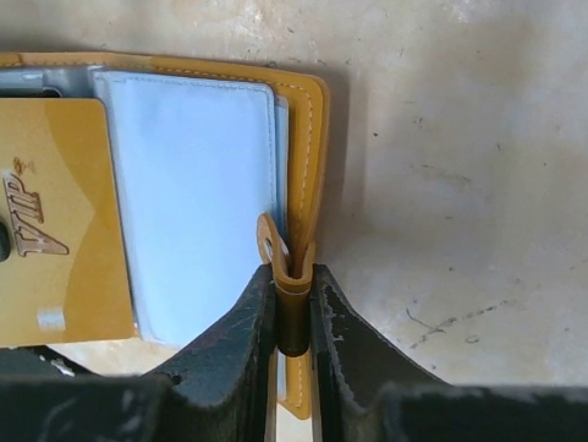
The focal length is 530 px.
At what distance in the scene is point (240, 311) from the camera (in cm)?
10.6

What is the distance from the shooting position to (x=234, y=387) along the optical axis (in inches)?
2.72

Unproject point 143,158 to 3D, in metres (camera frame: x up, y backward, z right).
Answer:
(0.018, -0.155, -0.044)

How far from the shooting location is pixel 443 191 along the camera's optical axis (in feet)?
0.431

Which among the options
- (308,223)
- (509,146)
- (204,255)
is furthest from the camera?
(204,255)

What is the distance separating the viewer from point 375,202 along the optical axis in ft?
0.461

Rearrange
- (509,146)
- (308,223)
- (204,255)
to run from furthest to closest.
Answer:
(204,255)
(308,223)
(509,146)

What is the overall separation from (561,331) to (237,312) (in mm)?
84

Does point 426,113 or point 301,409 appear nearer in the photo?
point 426,113

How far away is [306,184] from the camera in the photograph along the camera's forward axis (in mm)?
138

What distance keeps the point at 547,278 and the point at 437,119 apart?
0.048 m

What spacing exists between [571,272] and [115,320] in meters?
0.141

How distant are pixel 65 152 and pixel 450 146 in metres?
0.109

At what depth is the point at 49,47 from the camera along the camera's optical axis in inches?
6.60

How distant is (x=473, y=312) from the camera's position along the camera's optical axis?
0.464ft

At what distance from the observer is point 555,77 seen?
11.0 centimetres

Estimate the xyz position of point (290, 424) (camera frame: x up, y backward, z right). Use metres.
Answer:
(-0.072, -0.190, -0.001)

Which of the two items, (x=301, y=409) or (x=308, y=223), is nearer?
(x=308, y=223)

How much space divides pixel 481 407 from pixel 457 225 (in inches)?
4.15

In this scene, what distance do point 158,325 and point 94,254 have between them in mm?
32

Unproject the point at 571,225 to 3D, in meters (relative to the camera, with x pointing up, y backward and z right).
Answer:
(-0.001, -0.121, 0.065)

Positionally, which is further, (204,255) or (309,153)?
(204,255)

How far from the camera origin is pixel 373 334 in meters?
0.094
